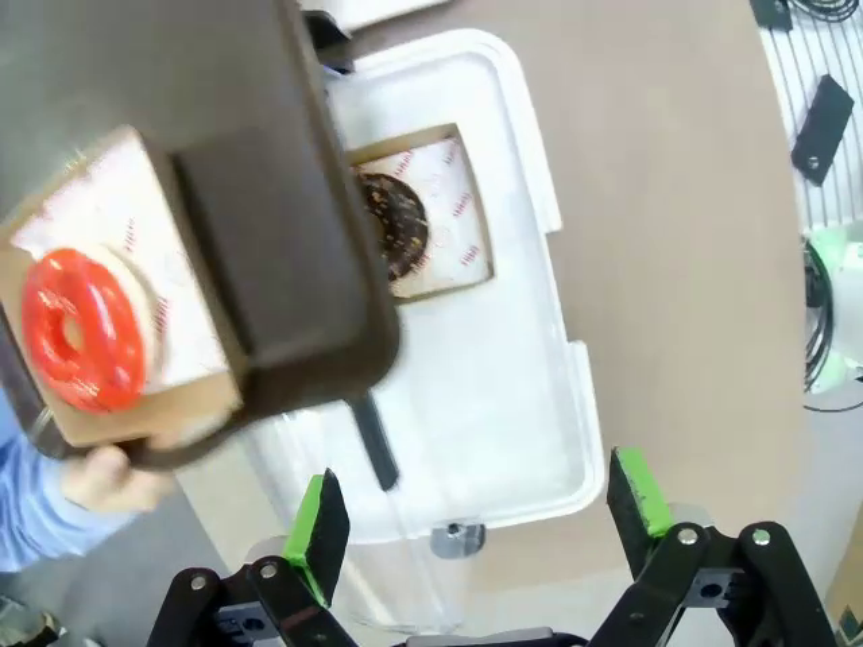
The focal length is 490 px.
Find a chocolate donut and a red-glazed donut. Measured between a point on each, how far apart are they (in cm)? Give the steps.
Chocolate donut: pixel (394, 202), depth ≈ 38.0 cm
Red-glazed donut: pixel (97, 374), depth ≈ 19.4 cm
Gap in the image plane ≈ 17.8 cm
Depth gap = 38.0 - 19.4 = 18.6 cm
Straight-line distance = sqrt(gap in the image plane^2 + depth gap^2) = sqrt(17.8^2 + 18.6^2) = 25.7 cm
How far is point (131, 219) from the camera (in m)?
0.182
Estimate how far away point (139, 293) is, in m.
0.190
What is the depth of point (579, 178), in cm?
38.6
